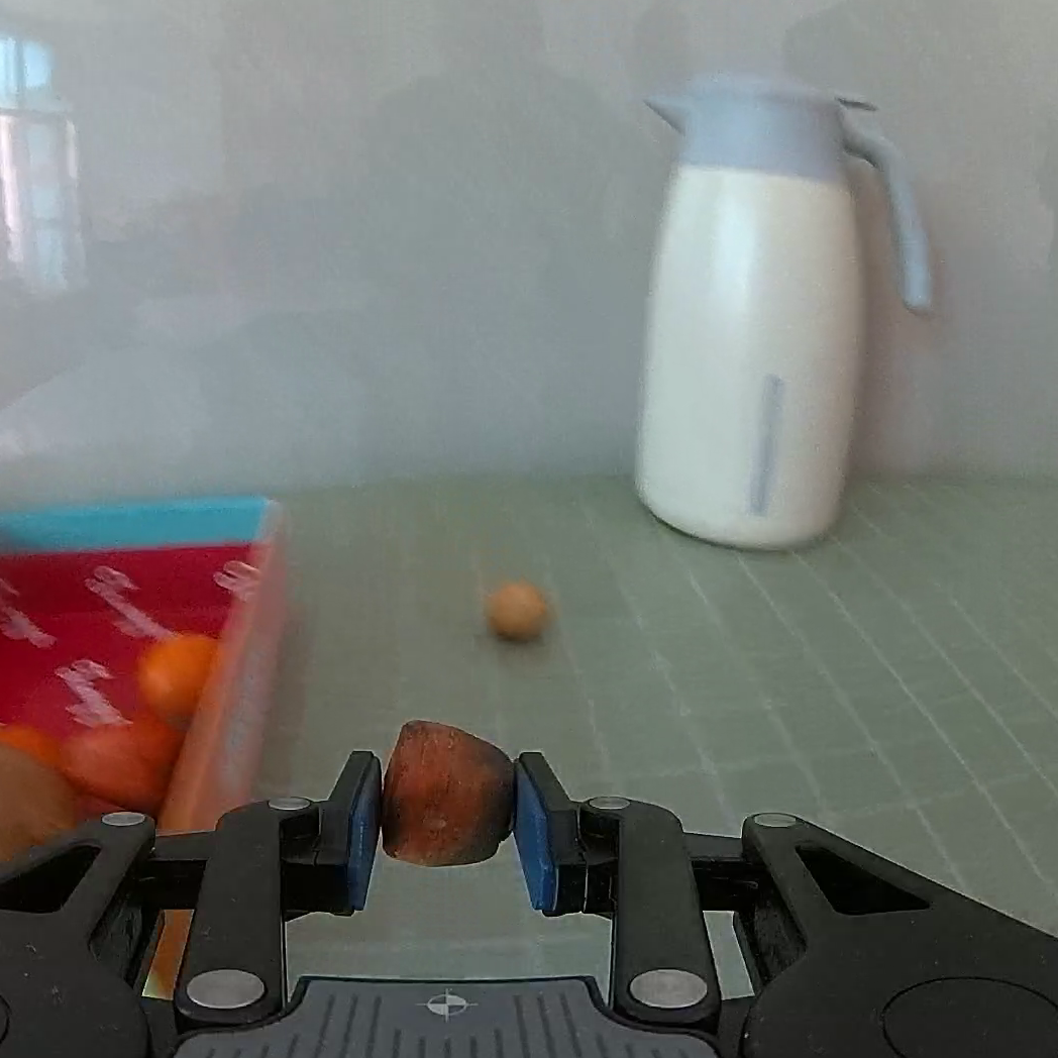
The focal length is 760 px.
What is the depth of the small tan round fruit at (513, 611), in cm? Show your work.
Real span ≈ 2.7 cm
Endpoints: (486, 611), (548, 611)
Apparent span = 548 − 486 = 62 px
Distance from the camera = focal length × real span ÷ apparent span = 760 × 2.7 ÷ 62 = 33.1 cm
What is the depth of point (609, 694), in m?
0.301
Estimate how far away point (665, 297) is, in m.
0.378
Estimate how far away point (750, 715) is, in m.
0.283
